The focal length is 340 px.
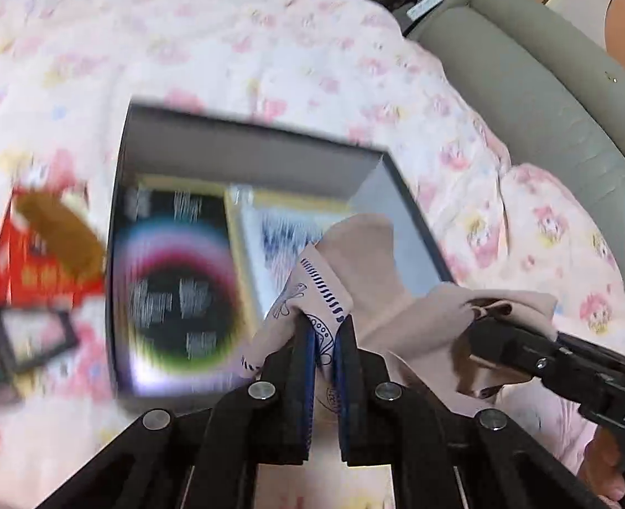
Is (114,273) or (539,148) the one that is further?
(539,148)

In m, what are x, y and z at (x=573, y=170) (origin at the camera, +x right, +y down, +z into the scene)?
(0.689, -0.212, 0.685)

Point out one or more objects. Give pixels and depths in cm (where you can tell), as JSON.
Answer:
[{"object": "box", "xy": [395, 170], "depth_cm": 37.4}, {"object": "cloth", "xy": [379, 286]}]

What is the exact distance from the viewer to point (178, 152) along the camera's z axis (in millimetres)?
298

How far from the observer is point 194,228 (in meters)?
0.27

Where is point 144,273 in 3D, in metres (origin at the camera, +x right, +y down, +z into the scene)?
(-0.125, 0.015, 0.232)

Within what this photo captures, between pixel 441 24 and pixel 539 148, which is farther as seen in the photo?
pixel 441 24

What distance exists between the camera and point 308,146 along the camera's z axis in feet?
1.12

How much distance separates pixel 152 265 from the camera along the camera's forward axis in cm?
23.9

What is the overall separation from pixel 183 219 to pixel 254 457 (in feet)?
0.79

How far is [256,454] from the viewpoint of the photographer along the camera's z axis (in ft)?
0.21

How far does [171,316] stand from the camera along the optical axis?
22.7 cm

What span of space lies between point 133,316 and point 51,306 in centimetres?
8.6

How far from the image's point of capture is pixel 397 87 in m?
0.70

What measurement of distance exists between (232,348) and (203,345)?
2.2cm

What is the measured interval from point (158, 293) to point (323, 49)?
2.456ft

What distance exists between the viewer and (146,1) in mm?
523

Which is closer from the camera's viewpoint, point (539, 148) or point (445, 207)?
point (445, 207)
